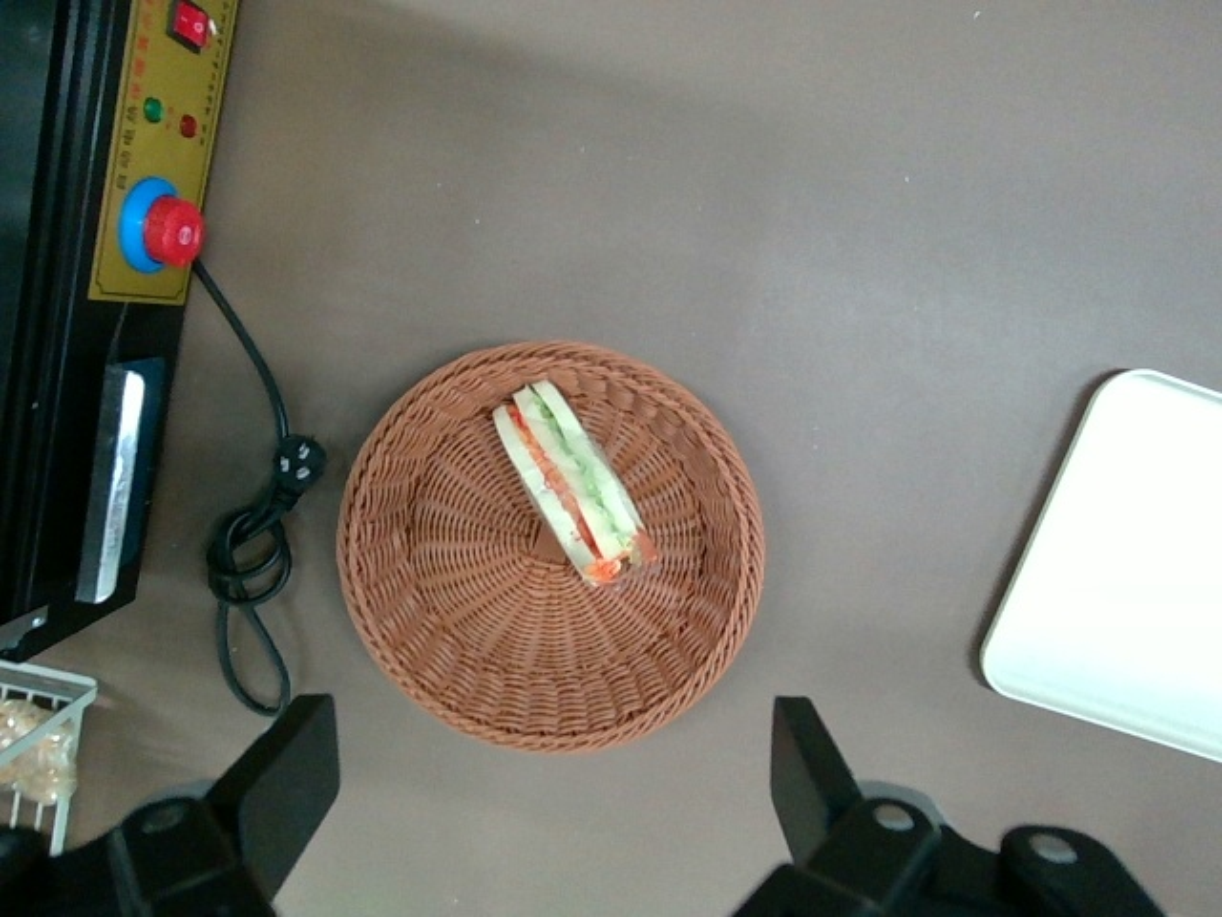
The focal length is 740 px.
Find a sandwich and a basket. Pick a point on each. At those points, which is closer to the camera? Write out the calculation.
Sandwich: at (571, 482), depth ~ 46.0 cm
Basket: at (422, 631), depth ~ 55.6 cm
Comparison: 46.0 < 55.6
Closer to the camera: sandwich
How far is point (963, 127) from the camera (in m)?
0.515
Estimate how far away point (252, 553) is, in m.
0.569
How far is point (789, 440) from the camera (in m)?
0.552
